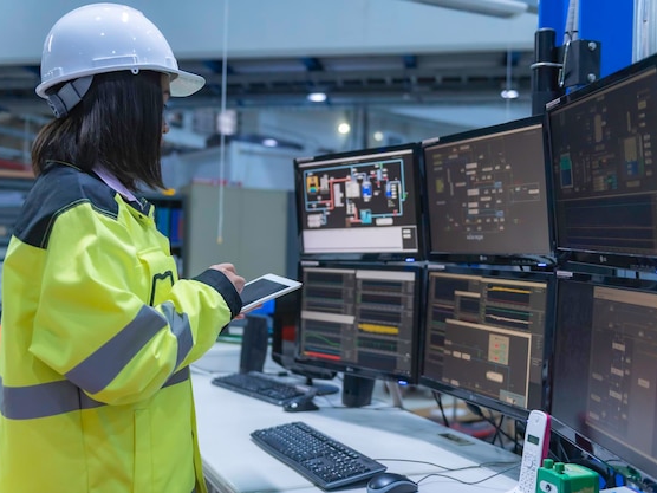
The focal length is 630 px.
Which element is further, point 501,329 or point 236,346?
point 236,346

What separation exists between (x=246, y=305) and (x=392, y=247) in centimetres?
69

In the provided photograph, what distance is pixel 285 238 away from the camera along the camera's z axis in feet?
15.0

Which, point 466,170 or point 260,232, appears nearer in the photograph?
point 466,170

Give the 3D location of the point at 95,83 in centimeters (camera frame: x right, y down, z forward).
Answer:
(-42, -30, 113)

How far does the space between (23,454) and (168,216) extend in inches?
134

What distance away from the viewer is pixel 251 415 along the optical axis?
6.49 ft

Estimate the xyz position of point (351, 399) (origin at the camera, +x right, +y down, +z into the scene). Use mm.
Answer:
(78, 516, 2125)

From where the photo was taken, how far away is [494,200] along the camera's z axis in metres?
1.57

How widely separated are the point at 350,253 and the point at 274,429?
600mm

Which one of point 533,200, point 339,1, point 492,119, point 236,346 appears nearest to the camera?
point 533,200

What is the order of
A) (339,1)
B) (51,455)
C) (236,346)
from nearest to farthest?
1. (51,455)
2. (236,346)
3. (339,1)

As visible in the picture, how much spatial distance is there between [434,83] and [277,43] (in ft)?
4.03

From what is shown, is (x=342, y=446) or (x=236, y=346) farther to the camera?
(x=236, y=346)

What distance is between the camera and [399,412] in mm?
2089

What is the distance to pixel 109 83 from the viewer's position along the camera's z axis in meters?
1.12

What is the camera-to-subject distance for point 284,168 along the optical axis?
6898 millimetres

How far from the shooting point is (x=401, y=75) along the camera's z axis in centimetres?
407

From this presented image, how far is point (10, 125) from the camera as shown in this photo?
17.8 feet

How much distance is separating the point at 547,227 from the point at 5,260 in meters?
1.10

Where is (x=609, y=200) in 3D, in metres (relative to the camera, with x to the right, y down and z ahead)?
(0.50, -0.08, 1.13)

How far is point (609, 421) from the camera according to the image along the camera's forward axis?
1112mm

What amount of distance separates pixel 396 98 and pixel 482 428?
2403 millimetres
